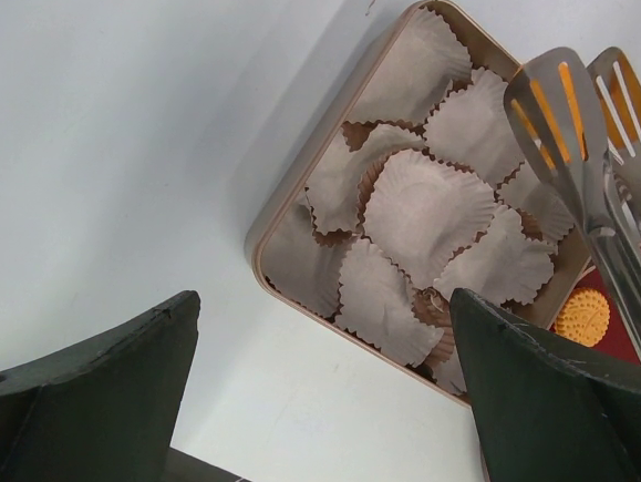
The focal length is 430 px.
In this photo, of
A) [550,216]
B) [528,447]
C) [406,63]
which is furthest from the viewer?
[550,216]

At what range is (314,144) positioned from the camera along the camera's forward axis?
0.243m

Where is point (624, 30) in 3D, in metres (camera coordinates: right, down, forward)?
(0.232, -0.160, 0.325)

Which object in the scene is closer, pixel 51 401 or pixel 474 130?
pixel 51 401

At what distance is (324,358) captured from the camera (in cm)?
29.4

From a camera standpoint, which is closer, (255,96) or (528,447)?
(528,447)

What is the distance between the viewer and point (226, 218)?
26.9cm

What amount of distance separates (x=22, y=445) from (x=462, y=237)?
0.260 metres

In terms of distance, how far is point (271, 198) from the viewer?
10.55 inches

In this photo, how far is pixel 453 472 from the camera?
0.330m

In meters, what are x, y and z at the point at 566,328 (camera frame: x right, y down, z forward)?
(0.188, 0.067, 0.324)

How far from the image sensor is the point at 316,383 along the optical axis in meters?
0.295

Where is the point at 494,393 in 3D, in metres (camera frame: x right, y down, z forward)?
(0.045, 0.039, 0.110)

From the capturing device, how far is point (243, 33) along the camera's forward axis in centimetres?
26.0

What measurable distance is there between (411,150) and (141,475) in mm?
227

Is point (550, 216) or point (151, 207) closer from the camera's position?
point (151, 207)

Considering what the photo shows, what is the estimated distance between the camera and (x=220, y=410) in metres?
0.281

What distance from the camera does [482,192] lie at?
0.284 metres

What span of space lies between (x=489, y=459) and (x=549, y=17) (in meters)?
0.318

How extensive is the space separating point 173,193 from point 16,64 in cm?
10.3

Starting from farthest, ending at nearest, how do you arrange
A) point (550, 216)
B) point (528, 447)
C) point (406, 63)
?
1. point (550, 216)
2. point (406, 63)
3. point (528, 447)

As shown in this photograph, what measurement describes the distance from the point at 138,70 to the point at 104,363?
0.211 meters

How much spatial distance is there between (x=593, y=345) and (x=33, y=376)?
38.7 cm
